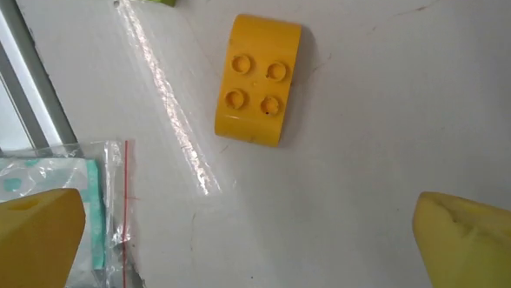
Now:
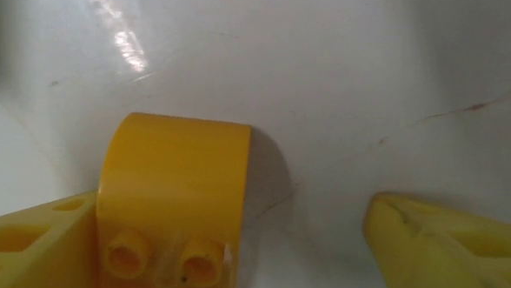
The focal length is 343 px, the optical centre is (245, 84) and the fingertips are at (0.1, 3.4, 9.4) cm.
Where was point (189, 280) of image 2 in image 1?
[269, 77]
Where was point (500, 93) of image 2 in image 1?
[431, 1]
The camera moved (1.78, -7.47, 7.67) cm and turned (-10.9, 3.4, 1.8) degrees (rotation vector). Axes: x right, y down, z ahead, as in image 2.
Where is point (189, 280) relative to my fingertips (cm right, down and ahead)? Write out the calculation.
Match in image 1: (269, 77)
Lens distortion: small
Corrected for the turn = (269, 77) rotated by (10.9, -3.4, -1.8) degrees = (248, 10)
Parallax in y = 10 - 280 = -270 px
Pixels from centre = 10 - 84 = -74 px
Depth = (focal length * move down - pixels from centre * move ahead) / parallax = (343 * (-7.47) - (-74) * 7.67) / (-270) = (-2562.21 - (-567.58)) / (-270) = -1994.63 / (-270) = 7.4 cm
Right of the camera = (x - centre x) * depth / focal length = (189 - 245) * 7.4 / 343 = -1.2 cm
Down from the camera = (y - centre y) * depth / focal length = (280 - 84) * 7.4 / 343 = 4.2 cm
Offset = (right, down, depth) - fingertips = (-1.2, 4.2, 7.4) - (0.1, 3.4, 9.4) = (-1.3, 0.8, -2.0) cm
Would closing now pinch that exact spot? yes
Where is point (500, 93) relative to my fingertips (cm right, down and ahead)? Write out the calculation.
Match in image 1: (431, 1)
Lens distortion: small
Corrected for the turn = (431, 1) rotated by (10.9, -3.4, -1.8) degrees = (413, -74)
Parallax in y = -74 - 93 = -167 px
Pixels from centre = -74 - 84 = -158 px
Depth = (focal length * move down - pixels from centre * move ahead) / parallax = (343 * (-7.47) - (-158) * 7.67) / (-167) = (-2562.21 - (-1211.86)) / (-167) = -1350.35 / (-167) = 8.1 cm
Right of the camera = (x - centre x) * depth / focal length = (500 - 245) * 8.1 / 343 = 6.0 cm
Down from the camera = (y - centre y) * depth / focal length = (93 - 84) * 8.1 / 343 = 0.2 cm
Offset = (right, down, depth) - fingertips = (6.0, 0.2, 8.1) - (0.1, 3.4, 9.4) = (5.9, -3.2, -1.3) cm
Would closing now pinch that exact spot? no
